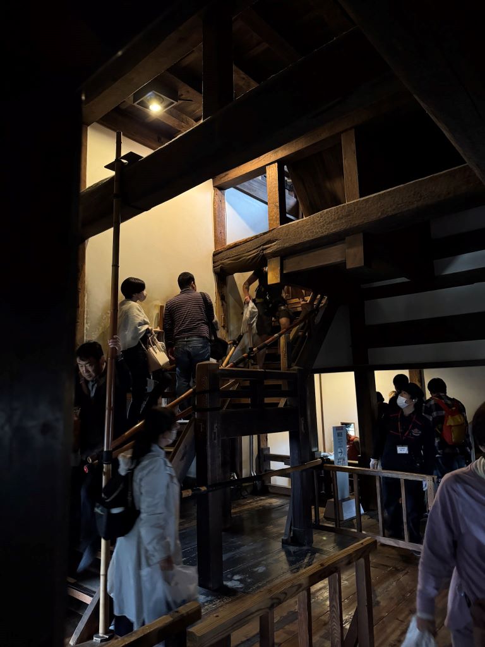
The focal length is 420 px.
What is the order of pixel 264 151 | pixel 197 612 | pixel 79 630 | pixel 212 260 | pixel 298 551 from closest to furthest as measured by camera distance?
pixel 197 612, pixel 264 151, pixel 79 630, pixel 298 551, pixel 212 260

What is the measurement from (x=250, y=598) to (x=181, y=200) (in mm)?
6578

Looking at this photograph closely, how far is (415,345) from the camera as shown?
22.4 ft

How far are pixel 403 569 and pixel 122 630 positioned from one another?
3.24m

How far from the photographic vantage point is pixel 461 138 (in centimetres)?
211

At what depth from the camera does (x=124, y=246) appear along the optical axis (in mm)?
6445

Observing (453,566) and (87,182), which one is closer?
(453,566)

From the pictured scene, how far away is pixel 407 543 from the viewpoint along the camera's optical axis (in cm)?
488

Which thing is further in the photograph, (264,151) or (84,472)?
(84,472)

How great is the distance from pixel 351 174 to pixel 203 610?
486cm

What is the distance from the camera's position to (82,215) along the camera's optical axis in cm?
420

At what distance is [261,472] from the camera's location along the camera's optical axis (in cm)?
812

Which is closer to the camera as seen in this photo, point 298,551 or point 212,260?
point 298,551

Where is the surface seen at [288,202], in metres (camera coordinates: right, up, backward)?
(1.13, 2.94, -10.26)

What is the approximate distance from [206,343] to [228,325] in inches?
105

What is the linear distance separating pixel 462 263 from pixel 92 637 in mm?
6237

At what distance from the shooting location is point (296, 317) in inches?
314

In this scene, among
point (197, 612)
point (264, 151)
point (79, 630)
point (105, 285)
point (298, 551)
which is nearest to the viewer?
point (197, 612)

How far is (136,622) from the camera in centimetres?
262

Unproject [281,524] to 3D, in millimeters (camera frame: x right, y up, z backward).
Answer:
(581, -2950, -6211)

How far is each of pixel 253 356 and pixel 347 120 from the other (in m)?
3.36

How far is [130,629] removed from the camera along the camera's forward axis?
2.88 m

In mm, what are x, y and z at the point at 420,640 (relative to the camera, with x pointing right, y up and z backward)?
(725, -1290, -1717)
